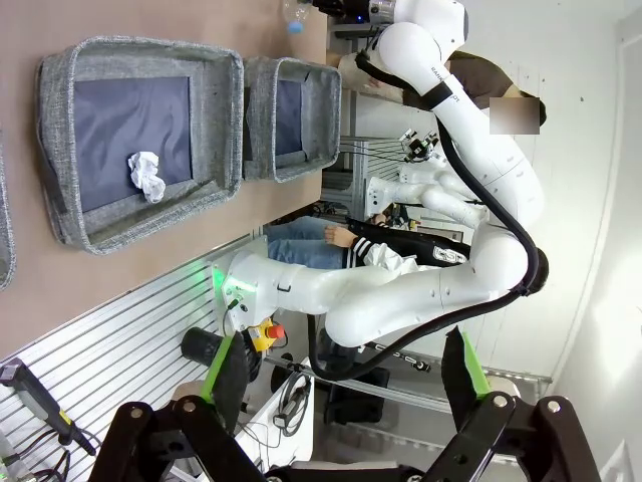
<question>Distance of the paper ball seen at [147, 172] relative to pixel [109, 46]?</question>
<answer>Between pixel [109, 46] and the paper ball seen at [147, 172], the distance is 0.177 m.</answer>
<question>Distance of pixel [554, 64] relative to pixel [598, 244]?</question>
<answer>Between pixel [598, 244] and pixel [554, 64], the distance is 1.715 m.</answer>
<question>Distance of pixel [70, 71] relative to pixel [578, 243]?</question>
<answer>Between pixel [578, 243] and pixel [70, 71], the distance is 3.757 m.</answer>
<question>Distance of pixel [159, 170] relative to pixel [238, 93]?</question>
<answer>Between pixel [238, 93] and pixel [159, 170], the distance is 0.158 m.</answer>
